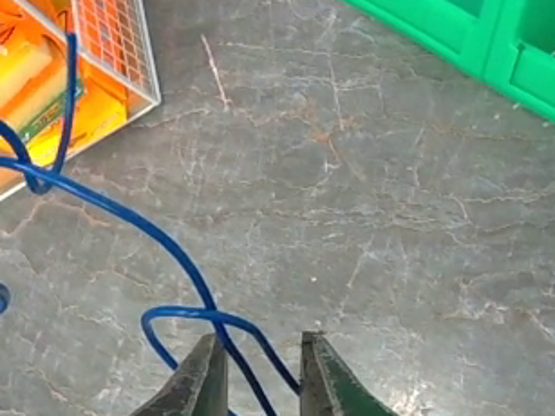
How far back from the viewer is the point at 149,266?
47.1cm

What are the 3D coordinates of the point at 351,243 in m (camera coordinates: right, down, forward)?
(0.042, 0.021, 0.405)

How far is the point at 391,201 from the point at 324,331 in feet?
0.271

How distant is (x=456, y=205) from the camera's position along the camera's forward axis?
382 millimetres

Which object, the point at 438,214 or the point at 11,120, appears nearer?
the point at 438,214

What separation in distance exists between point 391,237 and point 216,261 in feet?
0.380

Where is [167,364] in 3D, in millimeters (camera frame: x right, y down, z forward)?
(-70, 99, 440)

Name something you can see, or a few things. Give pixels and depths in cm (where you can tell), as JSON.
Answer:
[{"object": "tray", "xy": [519, 33], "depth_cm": 34.0}, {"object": "thin blue cable", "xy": [123, 208]}]

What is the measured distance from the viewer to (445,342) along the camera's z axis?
362mm

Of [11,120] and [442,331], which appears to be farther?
[11,120]

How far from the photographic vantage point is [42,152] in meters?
0.514

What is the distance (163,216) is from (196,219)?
0.028 m

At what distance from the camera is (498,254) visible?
364mm

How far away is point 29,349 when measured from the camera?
0.501m

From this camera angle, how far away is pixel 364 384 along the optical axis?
14.76 inches

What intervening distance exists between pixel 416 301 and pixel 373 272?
0.100ft

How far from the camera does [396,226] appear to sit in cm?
39.5

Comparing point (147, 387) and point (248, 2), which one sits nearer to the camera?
point (147, 387)
